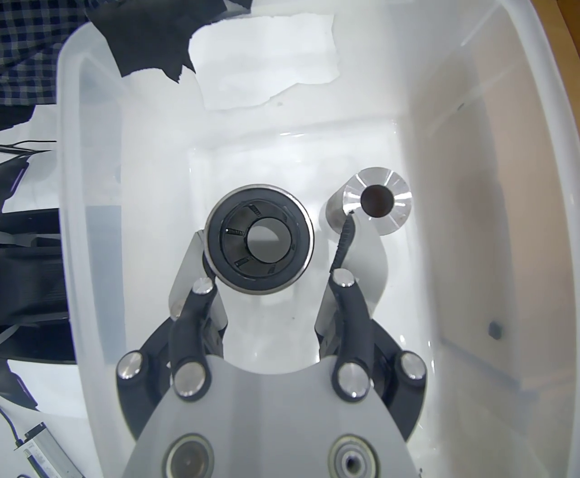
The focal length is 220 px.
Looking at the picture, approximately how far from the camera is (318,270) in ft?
0.538

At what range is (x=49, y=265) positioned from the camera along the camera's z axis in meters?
0.442

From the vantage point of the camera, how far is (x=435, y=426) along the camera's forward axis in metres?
0.152

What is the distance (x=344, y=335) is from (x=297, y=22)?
0.395 ft

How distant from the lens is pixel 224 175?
0.168m

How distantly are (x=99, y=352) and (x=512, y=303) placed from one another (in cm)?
18.1

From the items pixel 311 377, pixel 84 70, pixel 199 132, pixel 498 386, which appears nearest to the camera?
pixel 311 377

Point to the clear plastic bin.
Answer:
(522, 136)

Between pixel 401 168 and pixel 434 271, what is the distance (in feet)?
0.266

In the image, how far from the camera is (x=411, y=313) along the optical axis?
0.529 feet

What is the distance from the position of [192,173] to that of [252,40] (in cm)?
10.3

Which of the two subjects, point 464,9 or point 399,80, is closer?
point 464,9

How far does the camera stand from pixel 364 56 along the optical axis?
0.346 feet

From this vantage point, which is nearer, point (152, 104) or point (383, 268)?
point (383, 268)

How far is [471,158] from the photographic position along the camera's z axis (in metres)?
0.109

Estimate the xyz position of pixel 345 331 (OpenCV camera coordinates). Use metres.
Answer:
(0.020, 0.034, 0.069)

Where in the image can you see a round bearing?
[258, 244]

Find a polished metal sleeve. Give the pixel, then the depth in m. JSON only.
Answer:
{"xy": [377, 201], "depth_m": 0.117}

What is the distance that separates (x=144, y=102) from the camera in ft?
0.365

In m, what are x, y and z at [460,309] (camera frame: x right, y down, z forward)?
(0.111, 0.053, 0.130)
